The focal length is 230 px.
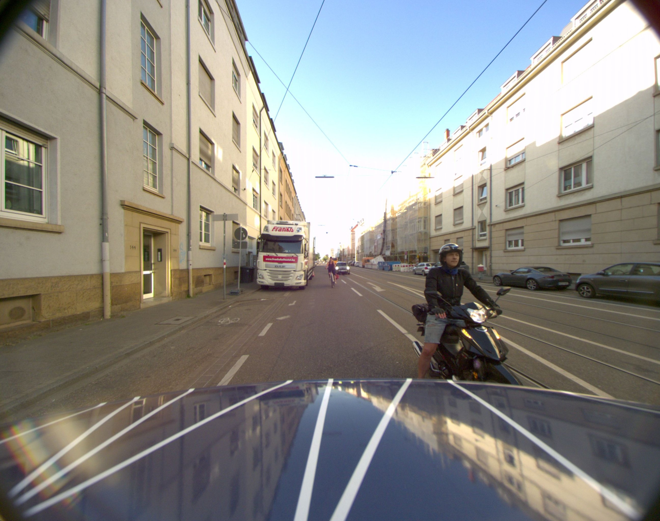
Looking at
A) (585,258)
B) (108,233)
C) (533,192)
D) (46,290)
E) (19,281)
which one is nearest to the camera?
(19,281)

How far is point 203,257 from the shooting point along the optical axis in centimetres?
1041

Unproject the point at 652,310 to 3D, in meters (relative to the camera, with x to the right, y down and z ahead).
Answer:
(10.79, 1.61, 7.78)

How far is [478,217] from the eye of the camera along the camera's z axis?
2174 cm

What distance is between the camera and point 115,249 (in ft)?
19.5

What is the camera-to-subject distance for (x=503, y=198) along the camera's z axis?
1870cm

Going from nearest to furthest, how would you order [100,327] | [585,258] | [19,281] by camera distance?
[19,281] → [100,327] → [585,258]

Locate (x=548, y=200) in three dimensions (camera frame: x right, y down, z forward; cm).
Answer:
(1410, -406, 1506)

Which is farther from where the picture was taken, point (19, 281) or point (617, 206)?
point (617, 206)

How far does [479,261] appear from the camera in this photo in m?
21.8

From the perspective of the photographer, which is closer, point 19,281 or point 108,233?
point 19,281

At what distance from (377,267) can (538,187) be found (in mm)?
28442

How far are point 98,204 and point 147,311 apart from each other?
3.24 meters

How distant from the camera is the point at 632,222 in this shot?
36.0ft

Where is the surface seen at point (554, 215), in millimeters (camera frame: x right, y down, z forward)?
(14114, -2983, 14671)

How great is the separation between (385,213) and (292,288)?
37.2 m

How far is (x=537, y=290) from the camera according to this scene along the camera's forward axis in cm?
1188

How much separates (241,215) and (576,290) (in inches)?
702

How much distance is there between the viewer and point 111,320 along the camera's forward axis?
578 cm

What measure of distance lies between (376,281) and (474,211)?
42.4ft

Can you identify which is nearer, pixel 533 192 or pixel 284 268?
pixel 284 268

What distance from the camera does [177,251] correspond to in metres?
8.52

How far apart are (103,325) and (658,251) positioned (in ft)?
66.7
